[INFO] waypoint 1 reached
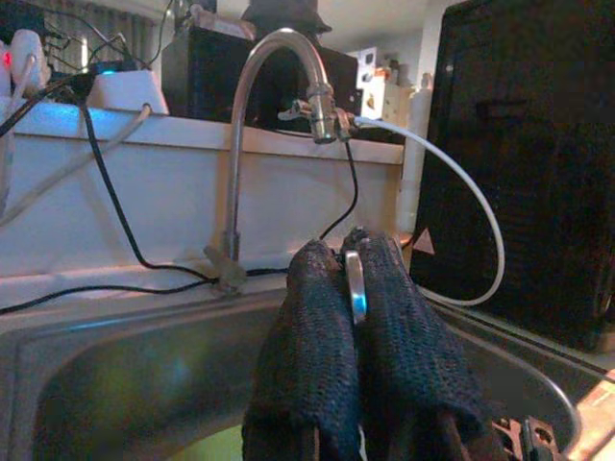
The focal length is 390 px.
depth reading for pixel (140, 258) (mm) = 438
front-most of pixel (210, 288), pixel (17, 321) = pixel (17, 321)
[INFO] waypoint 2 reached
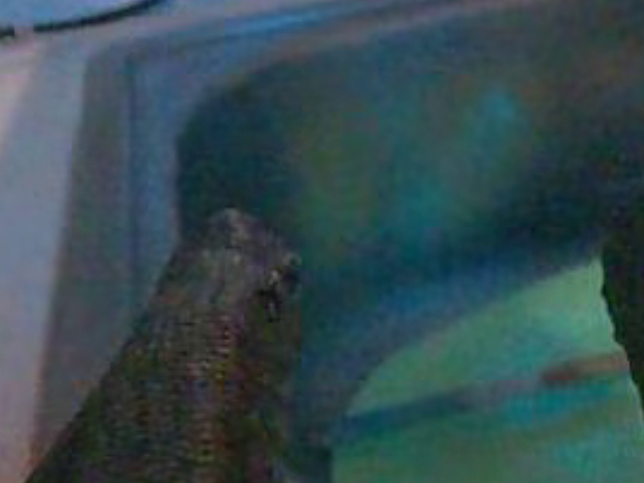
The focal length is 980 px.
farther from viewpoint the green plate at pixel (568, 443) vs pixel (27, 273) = green plate at pixel (568, 443)
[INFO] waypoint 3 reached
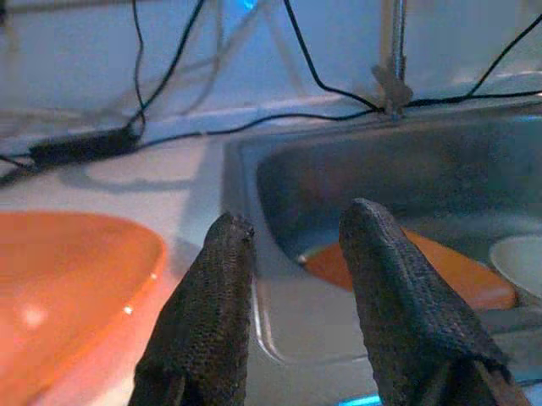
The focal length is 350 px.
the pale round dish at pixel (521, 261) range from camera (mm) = 399
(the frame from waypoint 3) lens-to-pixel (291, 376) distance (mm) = 137
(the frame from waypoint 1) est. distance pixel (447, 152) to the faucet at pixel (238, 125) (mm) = 305
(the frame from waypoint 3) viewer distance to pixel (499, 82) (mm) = 561
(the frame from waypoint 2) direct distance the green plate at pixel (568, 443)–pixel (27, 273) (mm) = 221
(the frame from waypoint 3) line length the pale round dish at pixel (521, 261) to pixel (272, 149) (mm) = 326
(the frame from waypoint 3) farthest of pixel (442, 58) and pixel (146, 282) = pixel (442, 58)
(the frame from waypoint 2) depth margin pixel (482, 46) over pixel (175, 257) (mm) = 365
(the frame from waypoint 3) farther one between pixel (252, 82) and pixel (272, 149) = pixel (252, 82)
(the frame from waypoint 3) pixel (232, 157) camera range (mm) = 423
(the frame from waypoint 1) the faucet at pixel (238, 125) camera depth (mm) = 498
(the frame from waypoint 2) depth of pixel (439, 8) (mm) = 455
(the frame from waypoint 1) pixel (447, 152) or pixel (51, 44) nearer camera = pixel (51, 44)
